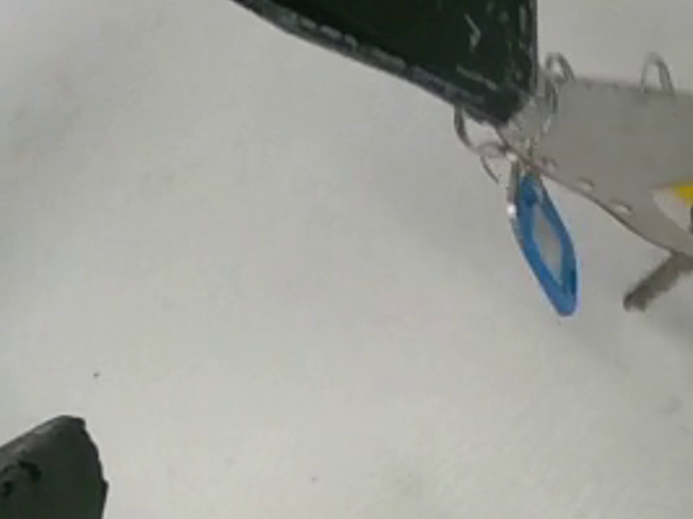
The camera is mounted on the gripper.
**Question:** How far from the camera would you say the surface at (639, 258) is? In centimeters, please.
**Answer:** About 35.4 centimeters

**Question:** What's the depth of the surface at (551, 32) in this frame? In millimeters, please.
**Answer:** About 407 millimeters

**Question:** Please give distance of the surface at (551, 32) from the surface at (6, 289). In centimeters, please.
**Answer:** About 25.2 centimeters

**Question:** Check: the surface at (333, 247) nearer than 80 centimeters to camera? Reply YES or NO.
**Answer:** YES

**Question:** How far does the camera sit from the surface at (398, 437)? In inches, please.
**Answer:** About 14.5 inches

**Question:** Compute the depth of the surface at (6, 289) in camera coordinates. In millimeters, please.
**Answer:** About 488 millimeters

